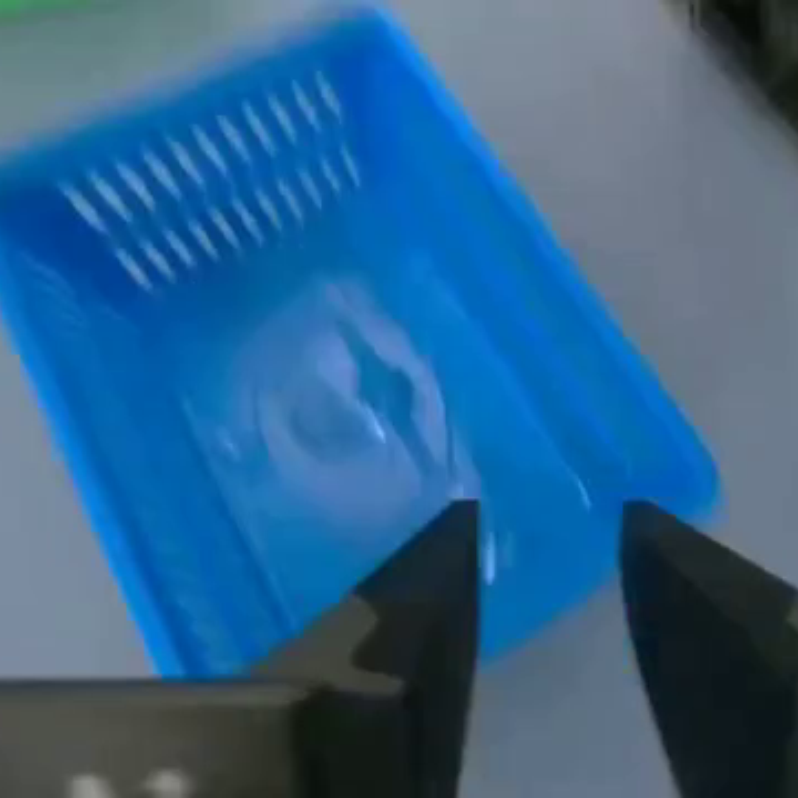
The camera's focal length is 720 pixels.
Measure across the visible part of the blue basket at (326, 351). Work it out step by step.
Real span ≈ 11.6 cm
Opposite edges: (78, 481), (572, 266)
Span in pixels = √((572 - 78)² + (481 - 266)²) = 539 px
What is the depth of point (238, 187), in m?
0.203
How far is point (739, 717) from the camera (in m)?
0.067
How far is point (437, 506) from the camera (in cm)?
20.7
